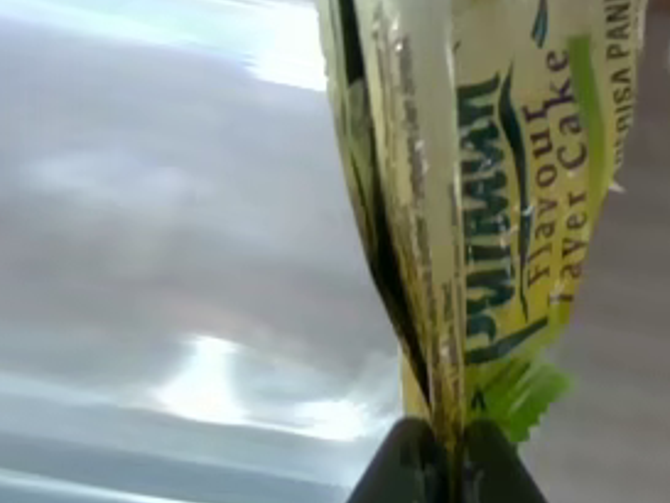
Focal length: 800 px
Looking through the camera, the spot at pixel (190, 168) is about 25.9 cm away.
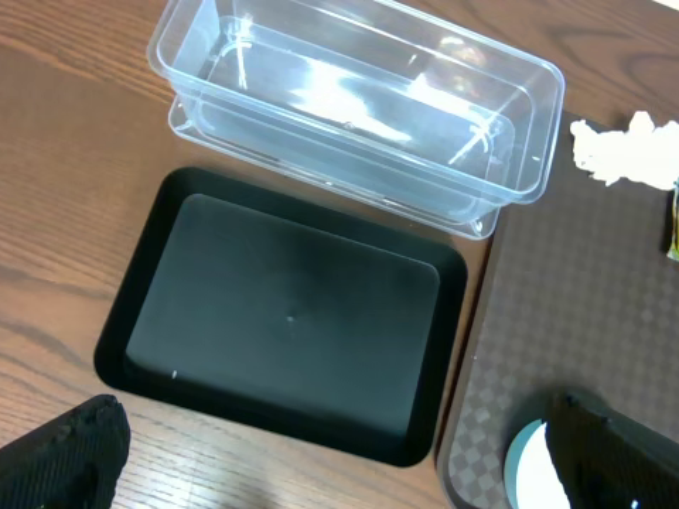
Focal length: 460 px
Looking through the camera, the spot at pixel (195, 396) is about 37.4 cm away.
